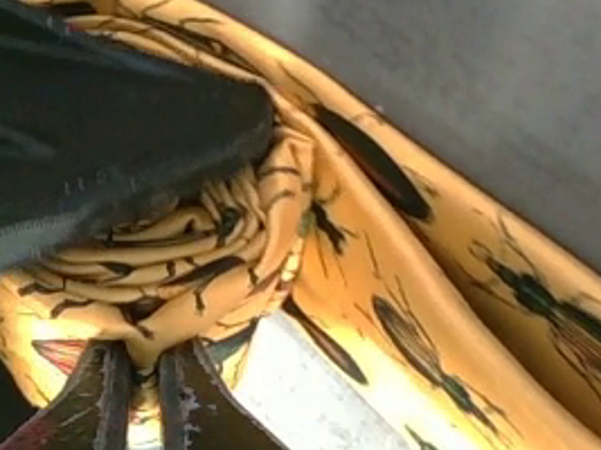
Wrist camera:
The z-distance from the camera to the spot at (61, 228) is 114 mm.
The distance between the lens and the spot at (190, 88) is 130 mm.
The spot at (343, 5) has a depth from the camera of 118 mm.
The picture puts the spot at (169, 199) at a depth of 127 mm.
Straight-line distance, the spot at (61, 228) to the spot at (169, 199): 18 mm.
Seen from the camera, the spot at (397, 43) lies at a depth of 115 mm.
